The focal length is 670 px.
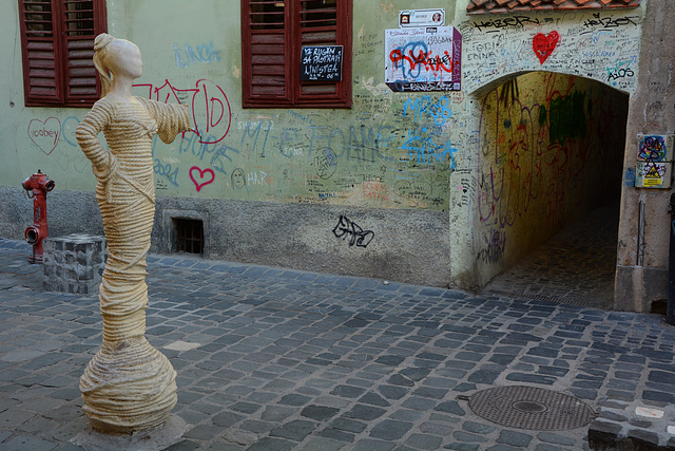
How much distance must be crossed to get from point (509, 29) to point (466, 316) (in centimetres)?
329

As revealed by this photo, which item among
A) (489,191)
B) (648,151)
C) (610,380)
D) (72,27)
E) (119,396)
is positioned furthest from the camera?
(72,27)

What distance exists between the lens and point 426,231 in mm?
8375

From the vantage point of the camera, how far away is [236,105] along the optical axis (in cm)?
934

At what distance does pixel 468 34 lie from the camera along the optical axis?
26.0 ft

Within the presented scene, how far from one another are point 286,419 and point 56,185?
745 cm

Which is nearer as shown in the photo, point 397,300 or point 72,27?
point 397,300

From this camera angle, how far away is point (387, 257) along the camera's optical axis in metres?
8.62

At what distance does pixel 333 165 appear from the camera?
348 inches

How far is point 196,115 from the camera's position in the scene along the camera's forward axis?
31.5 ft

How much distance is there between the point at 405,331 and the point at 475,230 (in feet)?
7.00

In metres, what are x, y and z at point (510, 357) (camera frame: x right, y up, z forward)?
(1.55, -1.17, 5.98)

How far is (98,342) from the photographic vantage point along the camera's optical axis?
6.24m

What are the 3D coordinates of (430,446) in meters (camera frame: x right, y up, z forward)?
(0.60, -1.41, 4.30)

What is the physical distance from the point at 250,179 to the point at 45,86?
383 centimetres

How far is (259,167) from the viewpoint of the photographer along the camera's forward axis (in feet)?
30.5

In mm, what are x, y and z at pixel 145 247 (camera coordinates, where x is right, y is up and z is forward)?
(-1246, -143, 4344)

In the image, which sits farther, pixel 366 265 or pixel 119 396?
pixel 366 265

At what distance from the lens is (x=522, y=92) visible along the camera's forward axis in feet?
31.0

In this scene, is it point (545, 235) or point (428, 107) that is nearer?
point (428, 107)

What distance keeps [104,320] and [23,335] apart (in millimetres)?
2593

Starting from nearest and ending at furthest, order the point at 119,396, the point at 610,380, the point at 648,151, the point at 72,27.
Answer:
the point at 119,396 → the point at 610,380 → the point at 648,151 → the point at 72,27

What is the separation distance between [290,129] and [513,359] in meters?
4.54
